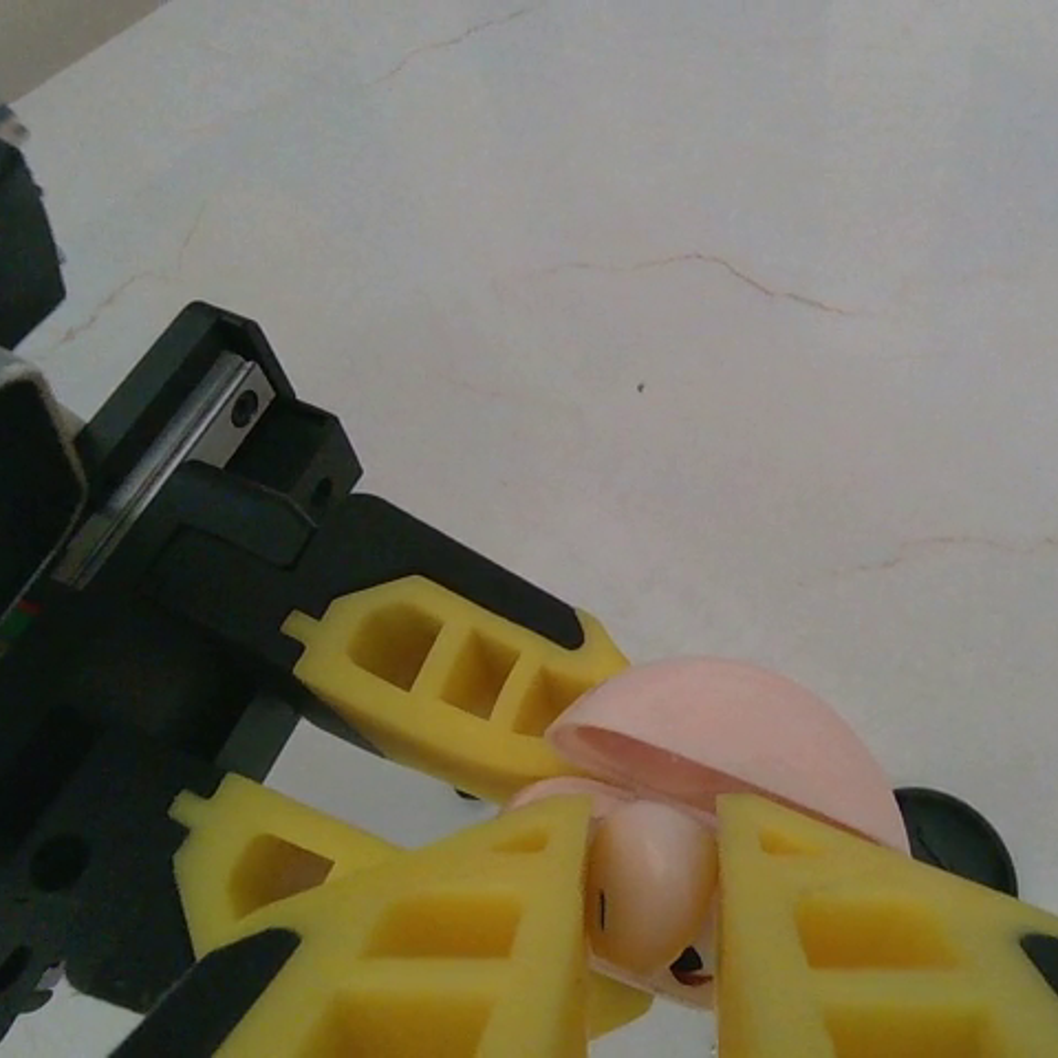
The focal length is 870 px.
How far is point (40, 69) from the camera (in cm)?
52.6
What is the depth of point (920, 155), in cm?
37.4
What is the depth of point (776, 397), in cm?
32.7
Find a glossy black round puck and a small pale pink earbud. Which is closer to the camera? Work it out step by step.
Glossy black round puck: pixel (953, 838), depth ≈ 23.2 cm
Small pale pink earbud: pixel (651, 882), depth ≈ 8.4 cm
Compare the depths: 8.4 < 23.2
Closer to the camera: small pale pink earbud
